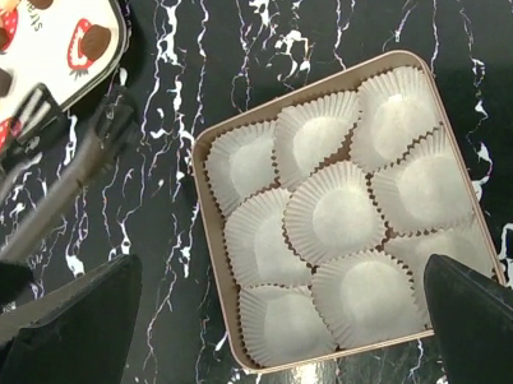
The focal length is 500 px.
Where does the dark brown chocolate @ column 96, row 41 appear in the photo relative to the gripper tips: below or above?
above
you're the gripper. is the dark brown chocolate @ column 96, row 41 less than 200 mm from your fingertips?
no
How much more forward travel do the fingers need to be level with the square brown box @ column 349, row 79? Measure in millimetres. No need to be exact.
roughly 222 mm
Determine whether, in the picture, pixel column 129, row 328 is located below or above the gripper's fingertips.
below
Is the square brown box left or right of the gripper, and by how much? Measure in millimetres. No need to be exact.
right 48 mm
